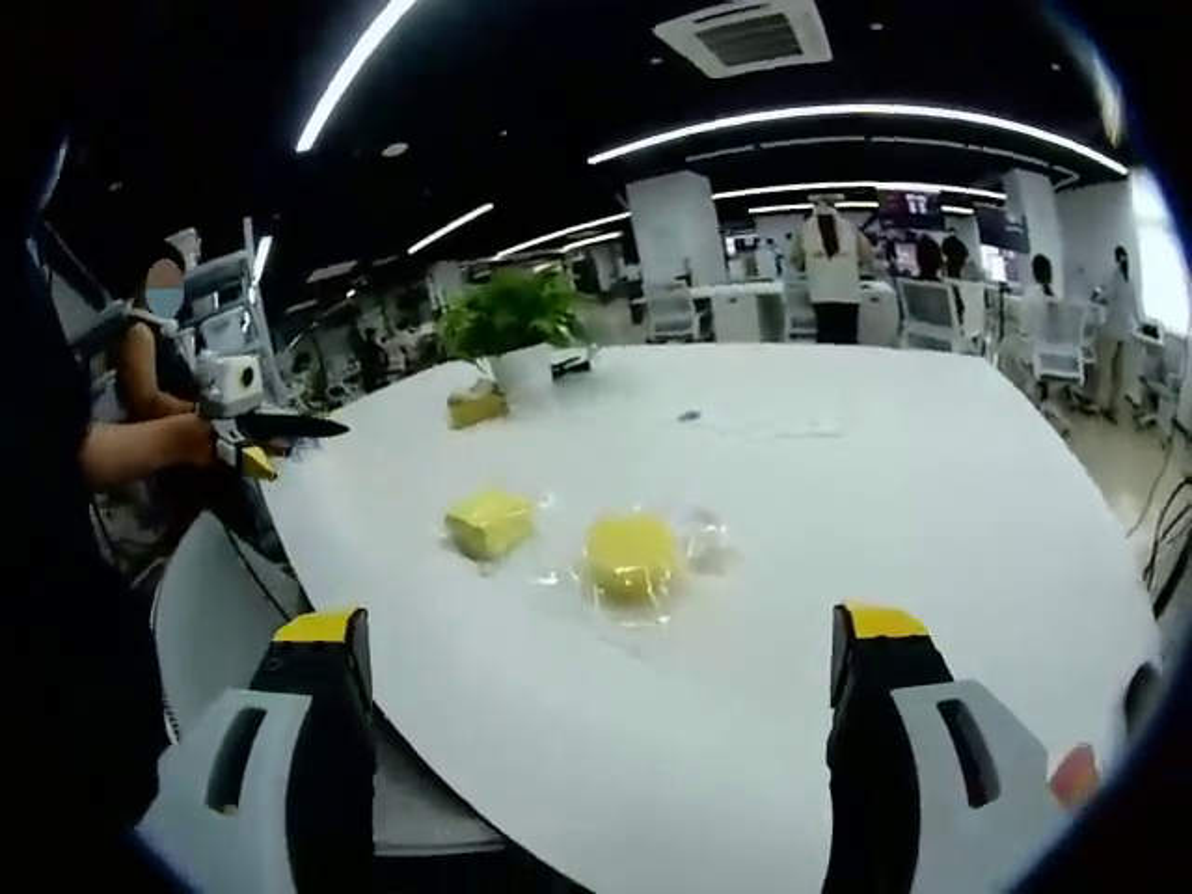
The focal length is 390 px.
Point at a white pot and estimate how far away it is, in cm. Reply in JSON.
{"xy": [524, 377], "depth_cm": 88.0}
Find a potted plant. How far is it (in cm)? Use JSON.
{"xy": [507, 321], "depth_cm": 81.1}
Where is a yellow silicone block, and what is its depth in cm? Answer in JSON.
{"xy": [490, 522], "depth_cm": 38.5}
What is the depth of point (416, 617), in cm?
32.1
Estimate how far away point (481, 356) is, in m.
0.89
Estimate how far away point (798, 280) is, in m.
2.54
